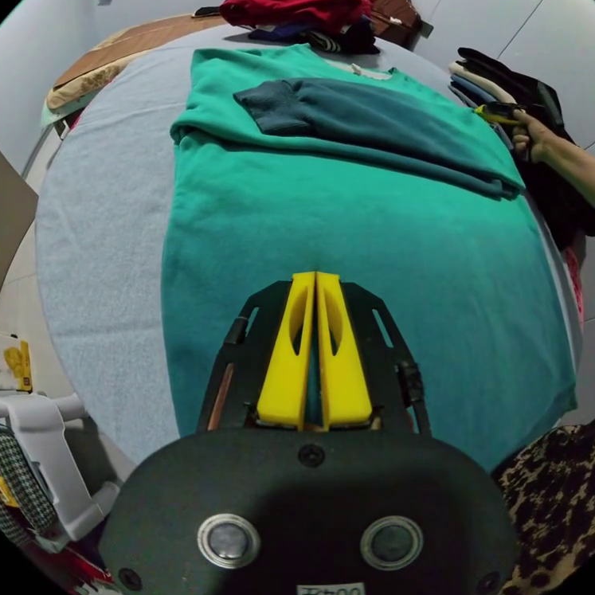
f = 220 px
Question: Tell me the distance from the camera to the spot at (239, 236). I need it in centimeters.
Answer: Along the camera's viewing axis, the spot at (239, 236) is 19.3 cm out.

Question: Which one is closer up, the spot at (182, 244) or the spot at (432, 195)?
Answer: Between the spot at (182, 244) and the spot at (432, 195), the one more in the foreground is the spot at (182, 244).

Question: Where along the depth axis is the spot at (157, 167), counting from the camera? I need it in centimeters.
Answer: The camera is separated from the spot at (157, 167) by 20.4 cm.

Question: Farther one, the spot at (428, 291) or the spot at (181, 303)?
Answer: For the spot at (428, 291) versus the spot at (181, 303), the deeper object is the spot at (428, 291).

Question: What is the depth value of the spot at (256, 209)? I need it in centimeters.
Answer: The distance between the lens and the spot at (256, 209) is 20.2 cm.

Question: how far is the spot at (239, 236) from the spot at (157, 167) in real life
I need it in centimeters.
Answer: The distance of the spot at (157, 167) from the spot at (239, 236) is about 14.5 cm.

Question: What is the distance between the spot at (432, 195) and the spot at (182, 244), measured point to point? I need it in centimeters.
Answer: The actual distance between the spot at (432, 195) and the spot at (182, 244) is close to 31.4 cm.

